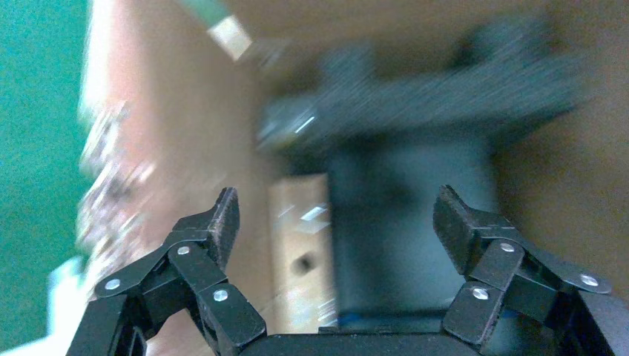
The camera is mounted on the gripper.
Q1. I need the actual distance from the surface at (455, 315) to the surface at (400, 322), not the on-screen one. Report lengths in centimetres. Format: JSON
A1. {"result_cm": 25.0}

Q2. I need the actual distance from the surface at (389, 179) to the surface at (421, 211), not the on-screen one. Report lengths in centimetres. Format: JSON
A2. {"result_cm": 4.3}

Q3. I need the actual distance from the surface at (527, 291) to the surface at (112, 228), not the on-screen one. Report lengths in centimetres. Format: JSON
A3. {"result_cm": 18.7}

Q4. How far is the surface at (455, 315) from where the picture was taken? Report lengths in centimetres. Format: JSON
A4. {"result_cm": 7.9}

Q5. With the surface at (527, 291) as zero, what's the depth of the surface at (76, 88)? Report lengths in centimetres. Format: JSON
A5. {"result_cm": 27.6}

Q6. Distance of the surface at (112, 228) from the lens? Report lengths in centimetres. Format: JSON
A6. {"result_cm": 16.9}

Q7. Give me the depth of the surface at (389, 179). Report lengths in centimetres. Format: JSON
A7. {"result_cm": 31.5}

